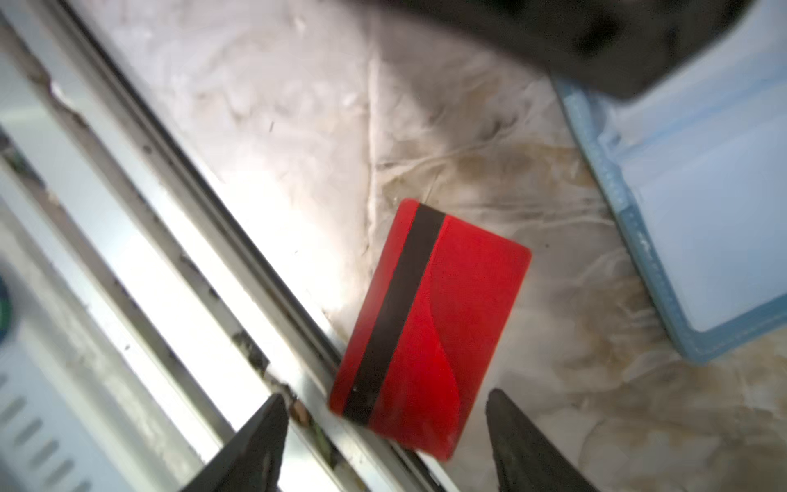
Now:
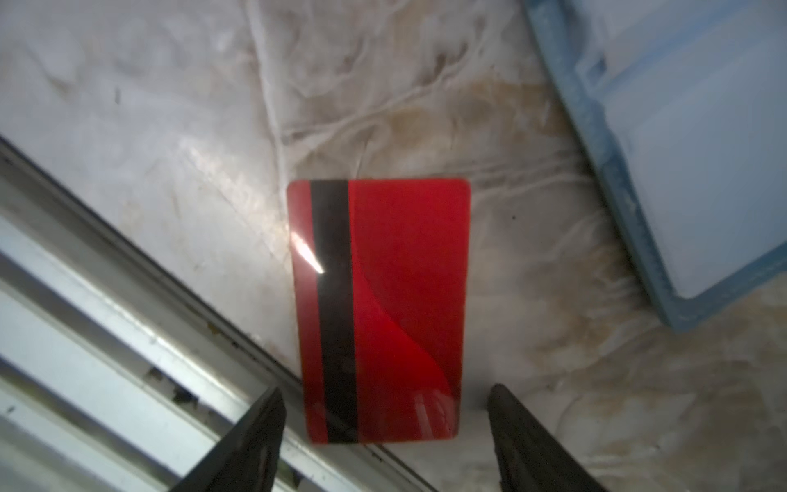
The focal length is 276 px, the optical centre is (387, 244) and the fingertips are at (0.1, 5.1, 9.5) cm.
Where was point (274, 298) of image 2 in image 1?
[349, 284]
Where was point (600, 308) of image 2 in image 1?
[622, 334]
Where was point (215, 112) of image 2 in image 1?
[333, 144]
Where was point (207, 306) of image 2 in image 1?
[287, 294]
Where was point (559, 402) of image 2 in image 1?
[584, 423]
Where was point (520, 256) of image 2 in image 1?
[551, 278]
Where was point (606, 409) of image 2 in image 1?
[630, 438]
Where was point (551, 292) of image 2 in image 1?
[577, 314]
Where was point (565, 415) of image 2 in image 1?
[590, 437]
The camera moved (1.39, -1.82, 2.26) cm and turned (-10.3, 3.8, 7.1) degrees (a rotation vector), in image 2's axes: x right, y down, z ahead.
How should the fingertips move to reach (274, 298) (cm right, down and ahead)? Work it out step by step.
In image 1: (349, 284)
Lens distortion: small
Corrected for the turn = (349, 284) rotated by (10.3, -3.8, -7.1) degrees = (333, 240)
Parallax in x = 333 − 274 = 59 px
Pixels from centre = 333 − 387 = -54 px
Depth = (focal length × move right − pixels from centre × move ahead) / parallax = (276 × 1.39 − (-54) × 2.26) / 59 = (383.64 − (-122.04)) / 59 = 505.68 / 59 = 8.6 cm
Right of the camera = (x − centre x) × depth / focal length = (274 − 387) × 8.6 / 276 = -3.5 cm
Down from the camera = (y − centre y) × depth / focal length = (298 − 244) × 8.6 / 276 = 1.7 cm
Offset = (right, down, depth) − fingertips = (-3.5, 1.7, 8.6) − (0.1, 5.1, 9.5) = (-3.6, -3.4, -0.9) cm
Between the fingers? no
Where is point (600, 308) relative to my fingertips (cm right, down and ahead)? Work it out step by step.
In image 1: (622, 334)
Lens distortion: small
Corrected for the turn = (622, 334) rotated by (10.3, -3.8, -7.1) degrees = (591, 253)
Parallax in y = 253 − 308 = -55 px
Pixels from centre = 253 − 244 = 9 px
Depth = (focal length × move down − pixels from centre × move ahead) / parallax = (276 × (-1.82) − 9 × 2.26) / (-55) = (-502.32 − 20.34) / (-55) = -522.66 / (-55) = 9.5 cm
Right of the camera ≈ 7.3 cm
Down from the camera ≈ 2.0 cm
Offset = (right, down, depth) − fingertips = (7.3, 2.0, 9.5) − (0.1, 5.1, 9.5) = (7.2, -3.1, 0.0) cm
Between the fingers? no
